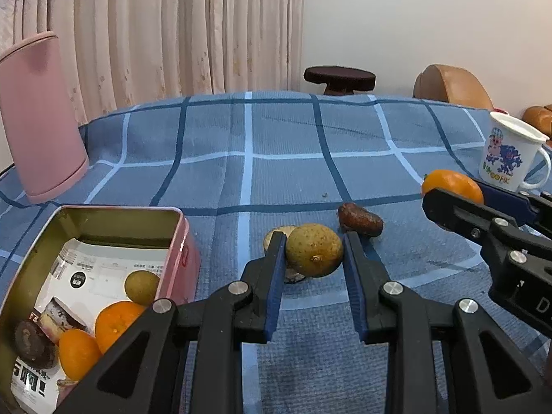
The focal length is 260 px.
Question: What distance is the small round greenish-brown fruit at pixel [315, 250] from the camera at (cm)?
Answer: 10.3 cm

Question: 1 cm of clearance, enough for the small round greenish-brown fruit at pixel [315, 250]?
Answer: nope

